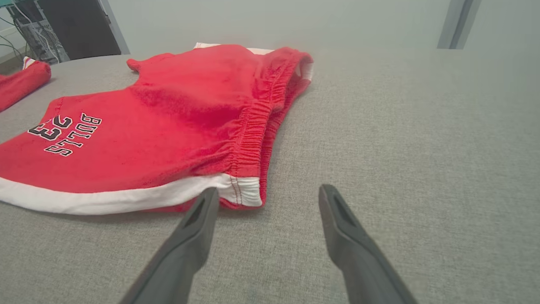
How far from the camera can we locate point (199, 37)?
28.46 inches

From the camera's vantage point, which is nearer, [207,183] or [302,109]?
[207,183]

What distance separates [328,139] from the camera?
8.77 inches

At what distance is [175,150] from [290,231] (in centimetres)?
11.5

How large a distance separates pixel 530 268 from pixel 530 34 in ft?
2.32

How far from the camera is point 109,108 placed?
0.910ft

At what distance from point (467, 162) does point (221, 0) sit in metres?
0.67

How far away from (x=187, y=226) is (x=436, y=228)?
154 mm

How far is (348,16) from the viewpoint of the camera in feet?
2.03

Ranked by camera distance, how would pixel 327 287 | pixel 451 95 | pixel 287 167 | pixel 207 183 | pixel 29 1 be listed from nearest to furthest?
1. pixel 327 287
2. pixel 207 183
3. pixel 287 167
4. pixel 451 95
5. pixel 29 1

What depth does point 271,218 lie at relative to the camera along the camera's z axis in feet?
0.55

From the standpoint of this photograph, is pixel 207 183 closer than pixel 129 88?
Yes

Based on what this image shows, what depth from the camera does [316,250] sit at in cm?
15.2

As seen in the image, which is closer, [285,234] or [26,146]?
[285,234]

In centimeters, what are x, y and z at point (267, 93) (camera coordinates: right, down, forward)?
(-0.3, -5.5, 23.6)

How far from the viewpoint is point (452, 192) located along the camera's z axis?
17.6 cm

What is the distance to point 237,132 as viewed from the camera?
0.18m

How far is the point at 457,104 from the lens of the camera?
252 mm

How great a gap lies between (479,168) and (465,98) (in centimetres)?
10.8

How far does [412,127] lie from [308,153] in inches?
3.97

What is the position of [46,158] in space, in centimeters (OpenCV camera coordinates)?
(-21.1, 0.6, 22.6)

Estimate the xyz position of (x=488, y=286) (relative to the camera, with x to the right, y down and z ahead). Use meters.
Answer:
(0.117, 0.072, 0.131)

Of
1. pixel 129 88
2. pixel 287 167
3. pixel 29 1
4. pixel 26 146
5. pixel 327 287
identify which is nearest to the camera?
pixel 327 287
